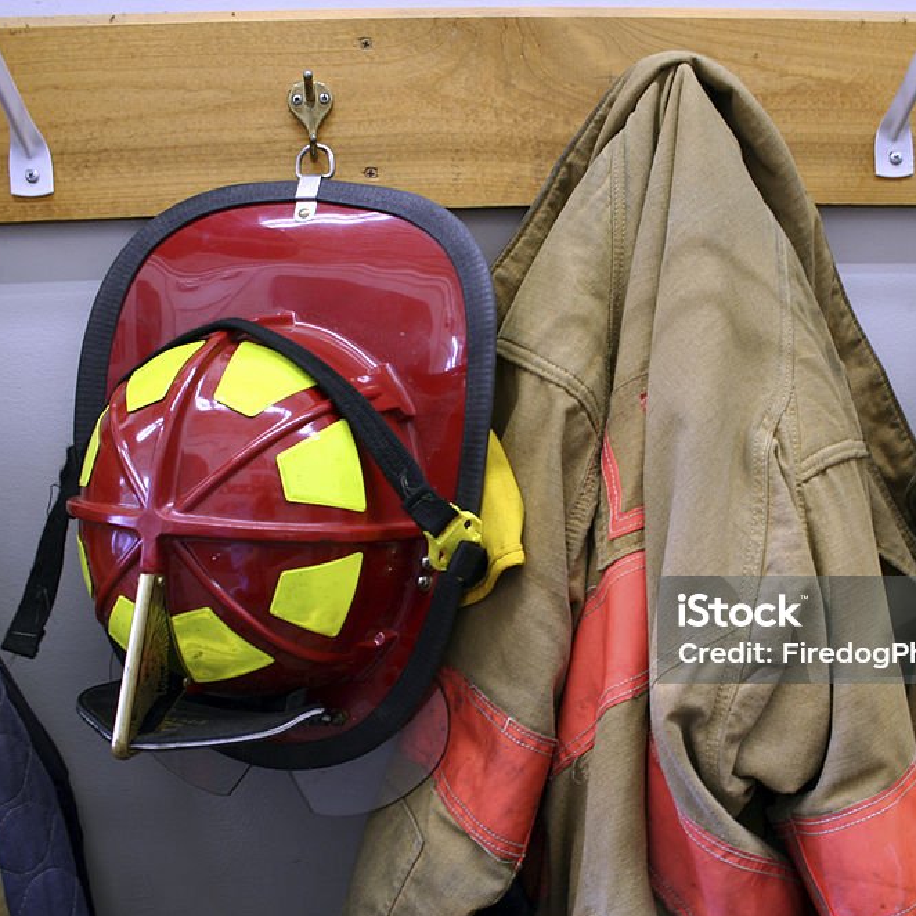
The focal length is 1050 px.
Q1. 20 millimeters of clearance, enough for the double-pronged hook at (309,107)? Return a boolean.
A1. False

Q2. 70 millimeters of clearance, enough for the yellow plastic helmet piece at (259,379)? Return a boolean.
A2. True

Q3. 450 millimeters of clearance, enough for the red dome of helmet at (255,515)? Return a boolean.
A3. True

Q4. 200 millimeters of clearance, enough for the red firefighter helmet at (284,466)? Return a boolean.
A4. False

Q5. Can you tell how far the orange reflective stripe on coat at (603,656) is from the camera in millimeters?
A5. 706 millimeters.

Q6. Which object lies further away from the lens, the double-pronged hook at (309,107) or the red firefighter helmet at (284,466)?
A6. The double-pronged hook.

